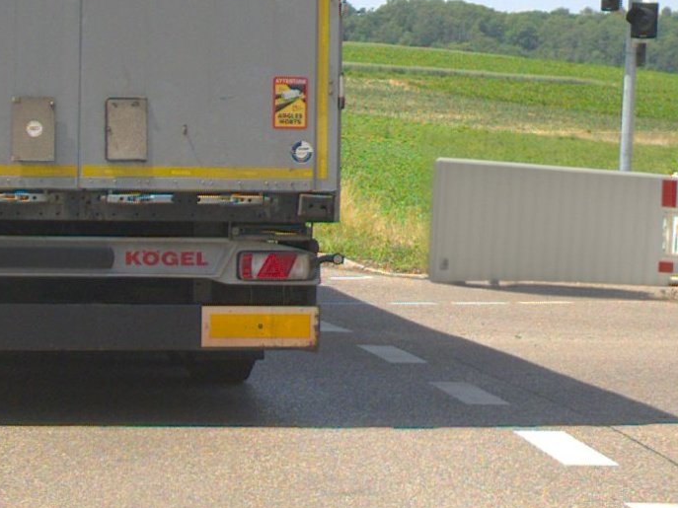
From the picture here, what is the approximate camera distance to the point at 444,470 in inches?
592

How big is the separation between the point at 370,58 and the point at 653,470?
2.33m

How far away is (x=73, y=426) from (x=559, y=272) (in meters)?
16.7

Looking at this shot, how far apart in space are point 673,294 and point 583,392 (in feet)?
34.4

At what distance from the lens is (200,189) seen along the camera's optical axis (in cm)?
1574

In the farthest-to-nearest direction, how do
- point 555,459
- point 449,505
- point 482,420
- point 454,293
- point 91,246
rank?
point 454,293
point 91,246
point 482,420
point 555,459
point 449,505

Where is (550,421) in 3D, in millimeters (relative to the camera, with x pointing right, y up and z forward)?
(1088, -859, 17489)

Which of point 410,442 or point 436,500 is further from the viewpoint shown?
point 410,442

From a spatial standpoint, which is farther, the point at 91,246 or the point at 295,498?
the point at 91,246

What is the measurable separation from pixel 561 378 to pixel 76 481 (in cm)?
667

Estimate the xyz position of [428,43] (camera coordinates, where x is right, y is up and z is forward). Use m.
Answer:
(0.42, 0.98, 15.84)

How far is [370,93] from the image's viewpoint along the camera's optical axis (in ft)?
52.0

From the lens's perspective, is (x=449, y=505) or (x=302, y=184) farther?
(x=302, y=184)

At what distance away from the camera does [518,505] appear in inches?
542

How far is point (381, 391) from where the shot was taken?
1934 cm

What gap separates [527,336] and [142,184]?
953cm

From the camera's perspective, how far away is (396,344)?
22905 mm

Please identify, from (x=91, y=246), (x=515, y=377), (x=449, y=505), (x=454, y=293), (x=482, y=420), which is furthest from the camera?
(x=454, y=293)

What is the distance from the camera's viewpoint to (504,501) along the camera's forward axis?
13798 millimetres

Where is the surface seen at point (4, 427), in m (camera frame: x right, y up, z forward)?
(-1.63, -0.84, 16.51)

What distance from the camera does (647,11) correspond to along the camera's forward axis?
3101 centimetres

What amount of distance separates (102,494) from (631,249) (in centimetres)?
1999

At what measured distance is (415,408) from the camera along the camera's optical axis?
714 inches
